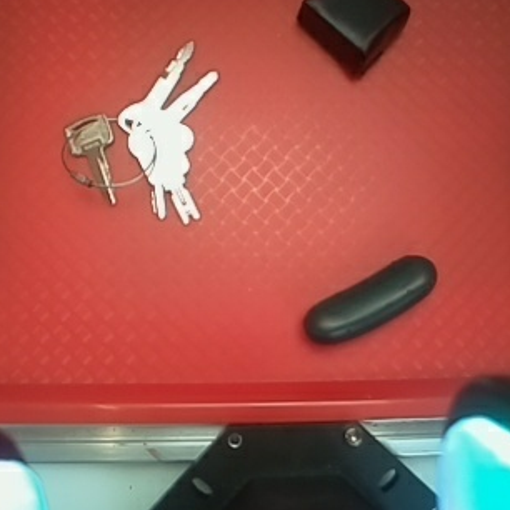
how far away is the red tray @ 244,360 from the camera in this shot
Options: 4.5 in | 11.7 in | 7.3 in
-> 11.7 in
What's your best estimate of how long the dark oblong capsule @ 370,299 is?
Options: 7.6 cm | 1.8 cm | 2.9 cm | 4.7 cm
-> 7.6 cm
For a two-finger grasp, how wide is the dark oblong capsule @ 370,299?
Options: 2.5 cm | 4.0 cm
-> 2.5 cm
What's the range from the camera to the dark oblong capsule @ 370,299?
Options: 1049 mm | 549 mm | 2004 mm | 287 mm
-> 287 mm
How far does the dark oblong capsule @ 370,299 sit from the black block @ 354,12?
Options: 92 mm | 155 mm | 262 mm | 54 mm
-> 155 mm
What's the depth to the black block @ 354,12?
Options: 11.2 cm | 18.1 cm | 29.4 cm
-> 29.4 cm
